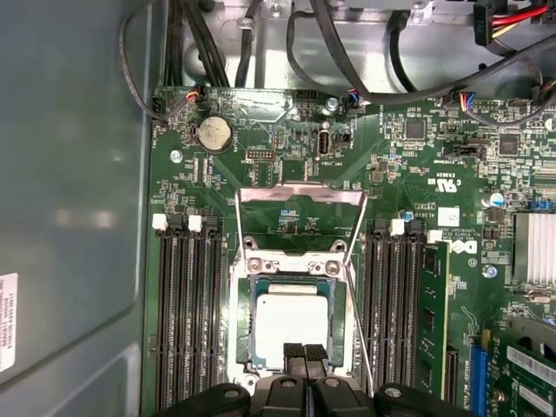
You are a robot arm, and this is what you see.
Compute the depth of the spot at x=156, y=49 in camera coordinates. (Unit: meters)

0.215 m

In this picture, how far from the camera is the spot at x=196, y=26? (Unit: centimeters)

22.0 cm

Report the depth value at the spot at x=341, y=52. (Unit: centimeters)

16.0 cm

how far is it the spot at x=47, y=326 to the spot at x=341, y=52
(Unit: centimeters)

16.8 cm

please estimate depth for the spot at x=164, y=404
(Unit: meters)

0.208 m

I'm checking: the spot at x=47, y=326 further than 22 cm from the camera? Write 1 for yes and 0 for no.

0

